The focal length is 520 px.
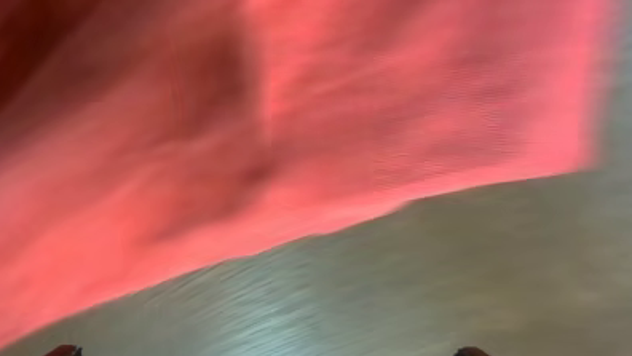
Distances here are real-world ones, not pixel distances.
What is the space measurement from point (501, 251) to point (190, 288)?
135mm

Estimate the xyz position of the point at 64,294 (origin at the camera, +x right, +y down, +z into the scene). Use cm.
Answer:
(-11.1, 5.2, 21.8)

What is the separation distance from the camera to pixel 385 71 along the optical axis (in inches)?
6.22

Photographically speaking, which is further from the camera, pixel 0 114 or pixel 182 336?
pixel 182 336

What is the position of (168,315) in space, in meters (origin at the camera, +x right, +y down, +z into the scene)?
(-0.074, 0.068, 0.251)

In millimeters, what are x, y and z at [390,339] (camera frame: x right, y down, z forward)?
(31, 68, 221)

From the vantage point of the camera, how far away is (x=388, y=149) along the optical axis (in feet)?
0.56

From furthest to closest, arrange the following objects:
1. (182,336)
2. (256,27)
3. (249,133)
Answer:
(182,336) > (249,133) > (256,27)

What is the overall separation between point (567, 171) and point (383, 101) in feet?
0.19

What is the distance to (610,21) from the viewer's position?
0.453 feet

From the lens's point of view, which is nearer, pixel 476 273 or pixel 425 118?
pixel 425 118

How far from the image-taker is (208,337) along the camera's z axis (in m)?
0.25

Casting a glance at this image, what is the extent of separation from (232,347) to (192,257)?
0.07 meters

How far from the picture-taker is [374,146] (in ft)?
0.56

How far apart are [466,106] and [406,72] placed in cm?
2.1

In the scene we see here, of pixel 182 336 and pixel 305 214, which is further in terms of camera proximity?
pixel 182 336

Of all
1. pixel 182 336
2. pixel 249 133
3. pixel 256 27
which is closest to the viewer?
pixel 256 27

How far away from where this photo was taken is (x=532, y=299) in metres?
0.19

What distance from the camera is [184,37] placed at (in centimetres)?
16.0

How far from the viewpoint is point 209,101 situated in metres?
0.17

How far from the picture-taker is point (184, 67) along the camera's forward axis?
0.546ft

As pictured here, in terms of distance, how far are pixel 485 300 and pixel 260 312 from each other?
0.10 meters

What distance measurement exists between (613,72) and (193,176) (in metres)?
0.13
